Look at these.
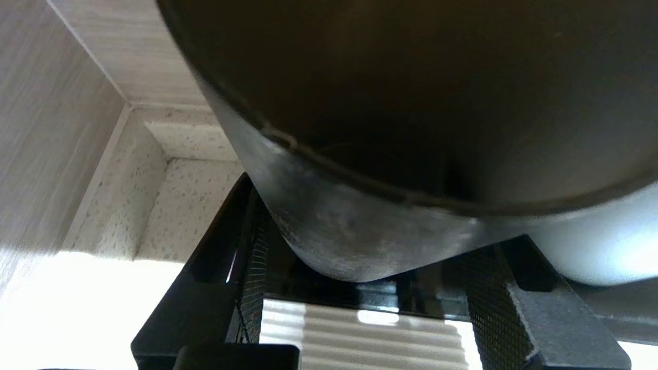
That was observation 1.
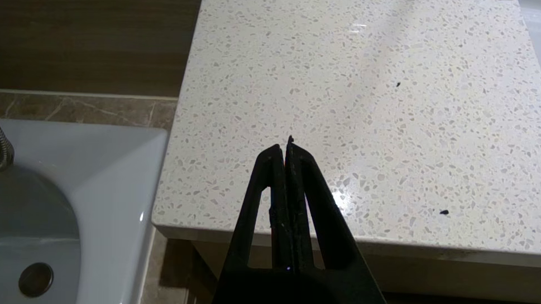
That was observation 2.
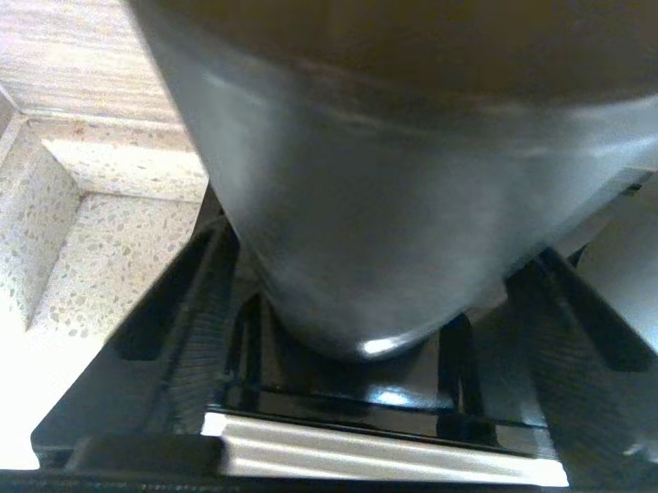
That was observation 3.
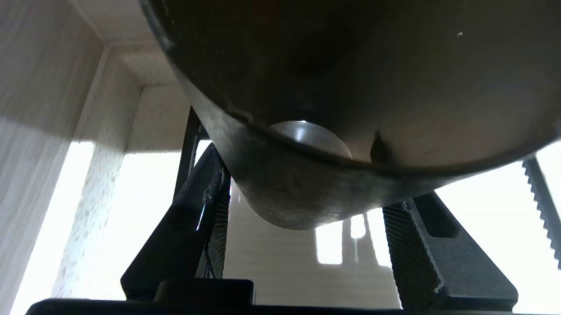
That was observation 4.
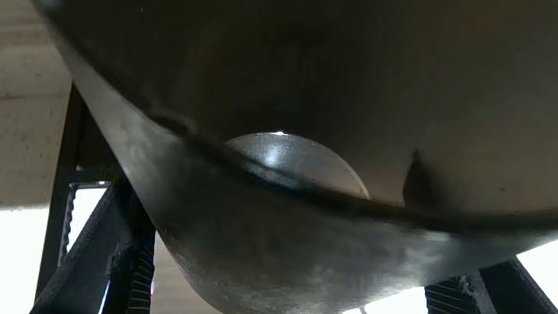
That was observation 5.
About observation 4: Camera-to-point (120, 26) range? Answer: Roughly 25.1 centimeters.
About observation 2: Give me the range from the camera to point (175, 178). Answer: Roughly 27.9 centimeters.
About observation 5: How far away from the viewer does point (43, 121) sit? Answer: Roughly 30.8 centimeters.
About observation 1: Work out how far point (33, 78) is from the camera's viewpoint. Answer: Roughly 17.5 centimeters.
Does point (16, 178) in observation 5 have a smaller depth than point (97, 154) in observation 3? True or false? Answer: False.
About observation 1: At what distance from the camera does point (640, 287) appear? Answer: Roughly 15.3 centimeters.
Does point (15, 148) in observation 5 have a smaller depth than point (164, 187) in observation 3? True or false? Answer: False.
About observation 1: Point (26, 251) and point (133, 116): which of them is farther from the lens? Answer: Point (133, 116).
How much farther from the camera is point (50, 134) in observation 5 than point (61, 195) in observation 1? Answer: 11.0 centimeters.
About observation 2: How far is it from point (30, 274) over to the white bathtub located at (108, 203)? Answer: Roughly 27.1 centimeters.
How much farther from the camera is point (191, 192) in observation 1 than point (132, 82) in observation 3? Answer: 7.2 centimeters.
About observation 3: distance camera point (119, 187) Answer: Roughly 23.3 centimeters.
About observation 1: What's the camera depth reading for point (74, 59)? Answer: Roughly 19.9 centimeters.
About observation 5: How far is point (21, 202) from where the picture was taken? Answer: Roughly 27.9 centimeters.
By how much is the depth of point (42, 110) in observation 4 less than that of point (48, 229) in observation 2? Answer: 44.1 centimeters.
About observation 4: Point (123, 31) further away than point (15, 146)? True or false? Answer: True.
